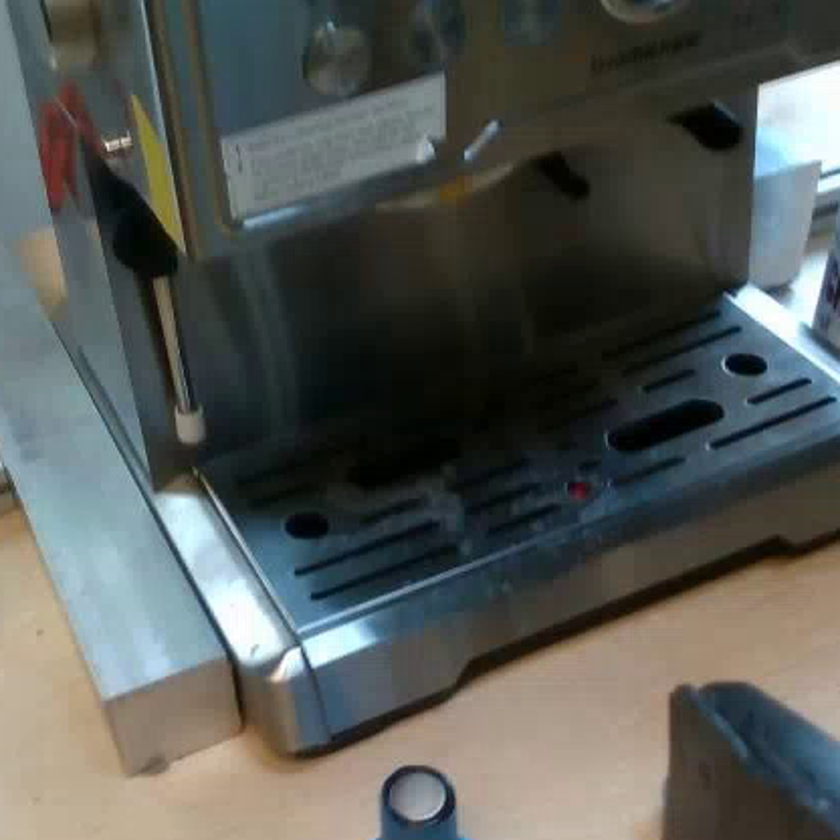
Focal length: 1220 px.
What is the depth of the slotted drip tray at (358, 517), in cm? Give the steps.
True span: about 27.5 cm
Edge pixels: (247, 552), (812, 364)
Apparent span = sqrt((812 - 247)^2 + (552 - 364)^2) = 595 px
Distance = focal length * true span / apparent span = 1220 * 27.5 / 595 = 56.4 cm
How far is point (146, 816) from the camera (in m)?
0.48
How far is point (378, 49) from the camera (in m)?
0.34
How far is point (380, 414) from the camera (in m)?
0.56
